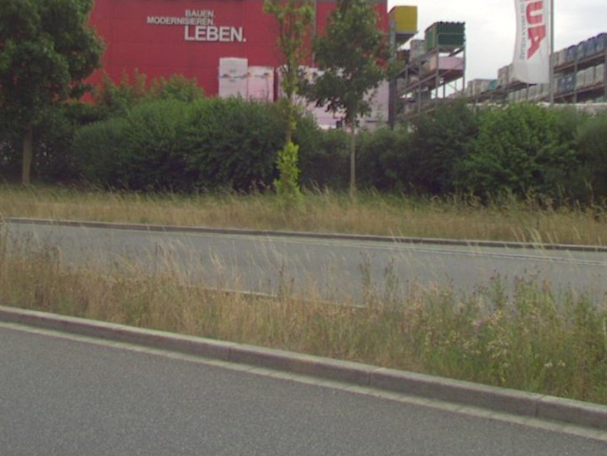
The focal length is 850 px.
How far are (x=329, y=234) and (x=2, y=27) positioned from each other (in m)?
16.3

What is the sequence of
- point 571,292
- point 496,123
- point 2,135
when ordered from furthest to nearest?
point 2,135 → point 496,123 → point 571,292

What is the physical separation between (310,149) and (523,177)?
279 inches

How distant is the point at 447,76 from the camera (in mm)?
33534

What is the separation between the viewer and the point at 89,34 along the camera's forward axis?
28.7 m

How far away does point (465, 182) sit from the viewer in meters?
21.4

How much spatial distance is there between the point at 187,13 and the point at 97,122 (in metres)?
13.8

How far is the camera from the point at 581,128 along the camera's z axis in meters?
20.8

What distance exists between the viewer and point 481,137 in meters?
20.9

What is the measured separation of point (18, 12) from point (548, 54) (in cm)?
1588

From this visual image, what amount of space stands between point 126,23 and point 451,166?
967 inches

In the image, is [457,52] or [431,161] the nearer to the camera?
[431,161]

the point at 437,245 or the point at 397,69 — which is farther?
the point at 397,69

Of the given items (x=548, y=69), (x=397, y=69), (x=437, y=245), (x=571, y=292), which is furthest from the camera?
(x=548, y=69)

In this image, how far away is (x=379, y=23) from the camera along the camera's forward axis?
75.8 ft

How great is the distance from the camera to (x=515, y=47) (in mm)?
24953

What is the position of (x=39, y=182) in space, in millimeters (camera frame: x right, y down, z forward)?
(-9503, -1565, 29792)

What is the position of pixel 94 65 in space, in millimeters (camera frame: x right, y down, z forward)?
(-7234, -5434, 28438)

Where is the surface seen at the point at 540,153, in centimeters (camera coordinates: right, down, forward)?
(541, -170, 1986)

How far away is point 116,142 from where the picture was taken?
26.1 m

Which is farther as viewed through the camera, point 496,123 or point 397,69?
point 397,69

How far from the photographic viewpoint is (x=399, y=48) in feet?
75.5

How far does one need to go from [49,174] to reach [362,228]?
17507 mm
